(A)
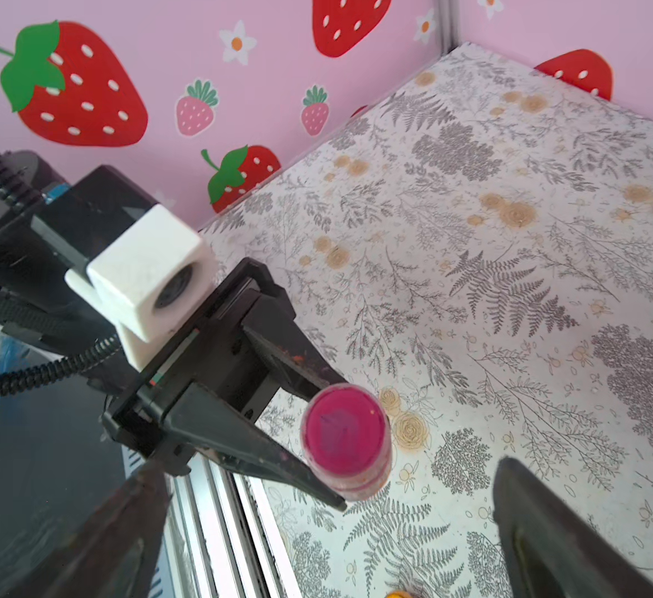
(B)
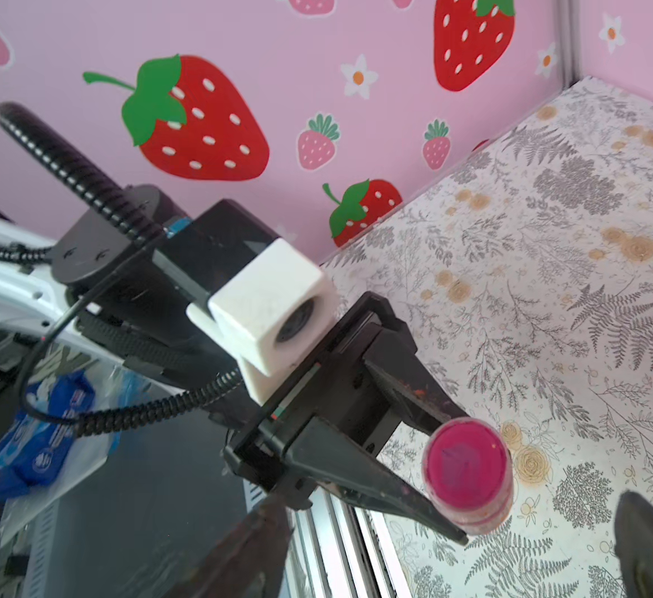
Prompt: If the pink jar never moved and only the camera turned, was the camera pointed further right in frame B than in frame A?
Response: No.

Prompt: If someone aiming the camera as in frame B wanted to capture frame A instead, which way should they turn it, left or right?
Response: Right.

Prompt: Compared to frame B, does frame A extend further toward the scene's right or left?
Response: Right.

